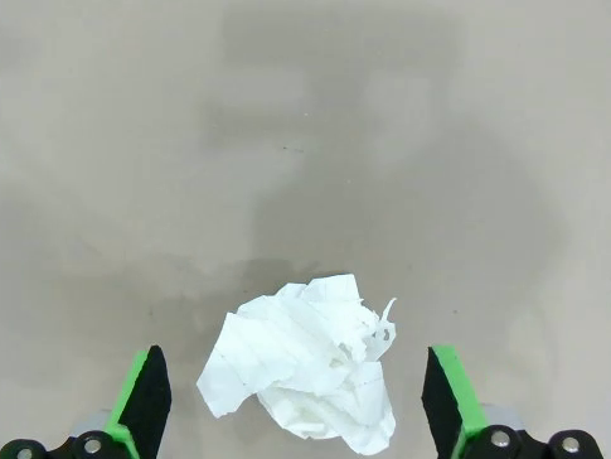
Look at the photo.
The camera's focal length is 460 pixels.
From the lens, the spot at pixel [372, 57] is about 145 millimeters away.
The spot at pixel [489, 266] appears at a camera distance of 161 millimeters.
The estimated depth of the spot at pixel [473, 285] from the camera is 163 millimeters.
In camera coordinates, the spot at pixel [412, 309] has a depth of 166 millimeters.
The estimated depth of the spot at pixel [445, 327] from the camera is 167 millimeters.
